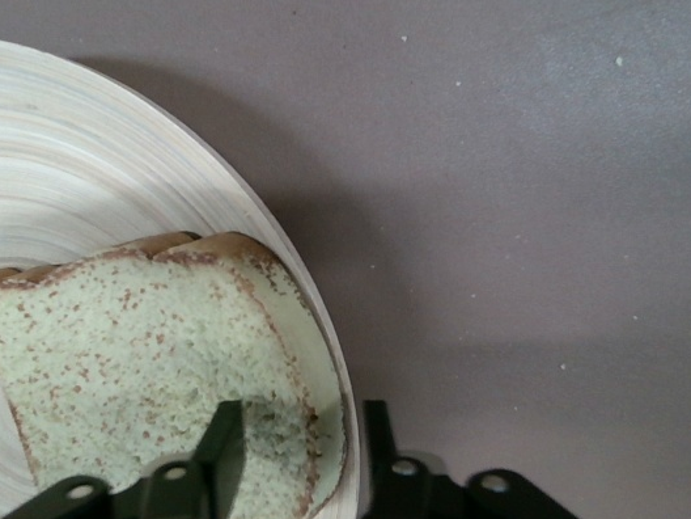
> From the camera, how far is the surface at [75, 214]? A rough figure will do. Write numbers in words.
seven inches
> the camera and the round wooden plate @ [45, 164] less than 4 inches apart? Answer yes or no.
no
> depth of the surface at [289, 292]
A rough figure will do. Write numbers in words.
six inches
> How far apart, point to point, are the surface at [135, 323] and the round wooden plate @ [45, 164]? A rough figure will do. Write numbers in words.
three inches
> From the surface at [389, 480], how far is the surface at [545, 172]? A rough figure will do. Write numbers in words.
five inches
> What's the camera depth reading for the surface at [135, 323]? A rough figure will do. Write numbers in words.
seven inches
